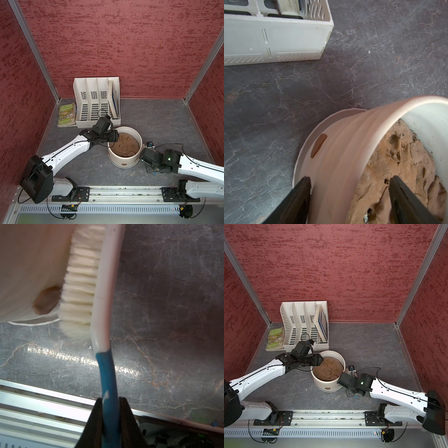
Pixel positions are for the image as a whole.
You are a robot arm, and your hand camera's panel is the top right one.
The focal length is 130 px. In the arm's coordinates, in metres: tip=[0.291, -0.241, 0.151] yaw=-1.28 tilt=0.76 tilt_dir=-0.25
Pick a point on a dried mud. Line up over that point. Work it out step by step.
Dried mud: pixel (404, 160)
Spot straight below the gripper: (315, 154)
Offset right in the picture ≈ 0.088 m
Offset up in the picture ≈ 0.002 m
Picture right, in the arm's axes = (cos(yaw), sin(yaw)) = (cos(-1.28), sin(-1.28)) = (0.287, -0.958)
Picture up, in the arm's axes = (-sin(yaw), cos(yaw)) = (0.958, 0.287)
Move = offset right * picture right + offset up * picture up = 0.088 * (0.287, -0.958) + 0.002 * (0.958, 0.287) = (0.027, -0.084) m
New position = tip + move = (0.291, -0.241) + (0.027, -0.084) = (0.318, -0.325) m
Length of the move = sqrt(0.027^2 + (-0.084)^2) = 0.088 m
Lined up before the move (within 0.02 m)? 0.088 >= 0.02, so no
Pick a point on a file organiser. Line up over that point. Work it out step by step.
File organiser: pixel (230, 42)
Spot straight below the gripper: (315, 154)
Offset right in the picture ≈ -0.111 m
Offset up in the picture ≈ 0.131 m
Picture right, in the arm's axes = (cos(yaw), sin(yaw)) = (cos(-1.28), sin(-1.28)) = (0.287, -0.958)
Picture up, in the arm's axes = (-sin(yaw), cos(yaw)) = (0.958, 0.287)
Move = offset right * picture right + offset up * picture up = -0.111 * (0.287, -0.958) + 0.131 * (0.958, 0.287) = (0.094, 0.144) m
New position = tip + move = (0.291, -0.241) + (0.094, 0.144) = (0.385, -0.097) m
Length of the move = sqrt(0.094^2 + 0.144^2) = 0.172 m
Lined up before the move (within 0.02 m)? 0.172 >= 0.02, so no
